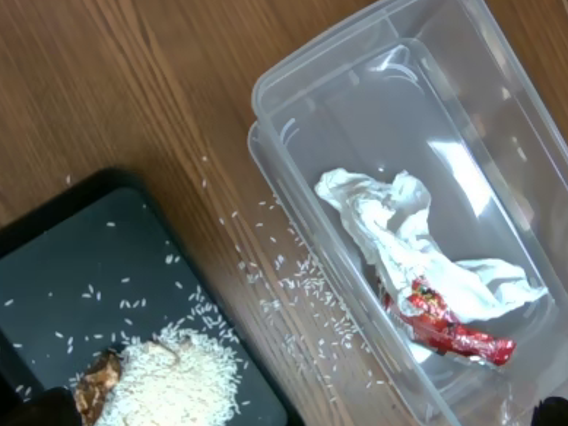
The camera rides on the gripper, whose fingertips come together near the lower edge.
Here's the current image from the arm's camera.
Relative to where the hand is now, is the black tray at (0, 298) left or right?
Left.

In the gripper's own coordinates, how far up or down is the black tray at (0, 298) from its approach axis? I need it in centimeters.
Down 13 centimetres.

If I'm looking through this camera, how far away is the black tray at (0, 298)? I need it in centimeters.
37 centimetres.

